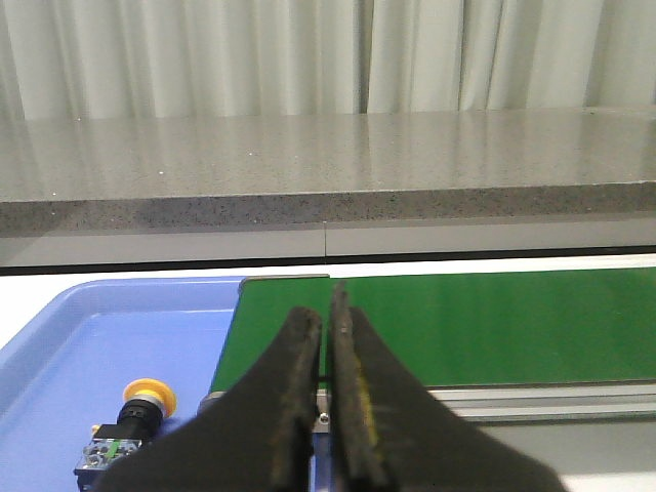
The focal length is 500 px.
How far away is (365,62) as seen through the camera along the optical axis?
114.6cm

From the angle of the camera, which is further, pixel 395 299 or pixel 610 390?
pixel 395 299

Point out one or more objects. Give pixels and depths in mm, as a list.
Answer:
- belt (492, 328): 366 mm
- button (131, 420): 344 mm
- blue tray (62, 339): 469 mm

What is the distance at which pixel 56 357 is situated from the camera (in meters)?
0.452

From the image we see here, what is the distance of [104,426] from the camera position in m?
0.335

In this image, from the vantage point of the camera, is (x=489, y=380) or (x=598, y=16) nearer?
(x=489, y=380)

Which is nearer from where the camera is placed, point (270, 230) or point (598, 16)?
point (270, 230)

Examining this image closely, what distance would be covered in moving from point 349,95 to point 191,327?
804mm

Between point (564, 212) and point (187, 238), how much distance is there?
45.6cm

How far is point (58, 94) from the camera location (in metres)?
1.100

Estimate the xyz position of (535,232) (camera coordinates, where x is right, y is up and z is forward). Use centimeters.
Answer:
(25.3, -1.1, 61.8)

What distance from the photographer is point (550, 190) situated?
599 mm

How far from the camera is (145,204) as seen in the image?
0.587 meters

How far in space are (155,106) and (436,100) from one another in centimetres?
64.8

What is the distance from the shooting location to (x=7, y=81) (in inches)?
42.52

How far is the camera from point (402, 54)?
1.139m

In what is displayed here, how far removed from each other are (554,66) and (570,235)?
670mm

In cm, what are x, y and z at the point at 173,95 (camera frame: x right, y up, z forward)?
(-35.5, 29.2, 115.7)
